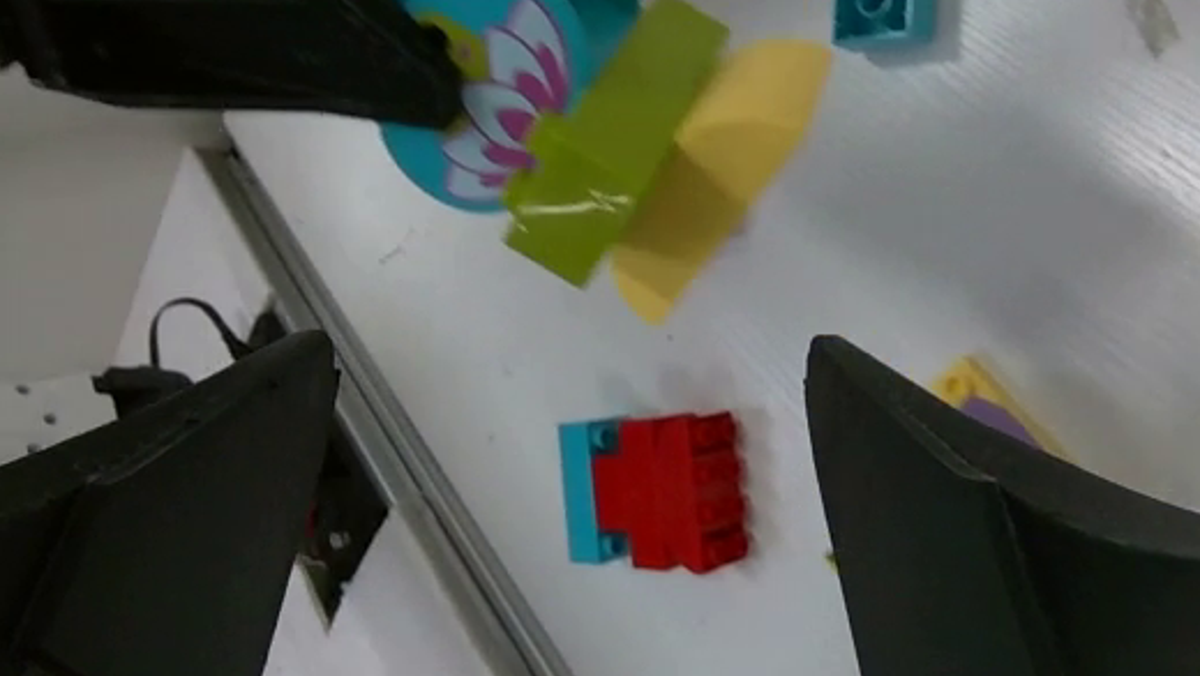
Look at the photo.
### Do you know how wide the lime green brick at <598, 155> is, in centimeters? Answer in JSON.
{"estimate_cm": 1.9}

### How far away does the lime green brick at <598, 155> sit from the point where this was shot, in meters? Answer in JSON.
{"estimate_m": 0.158}

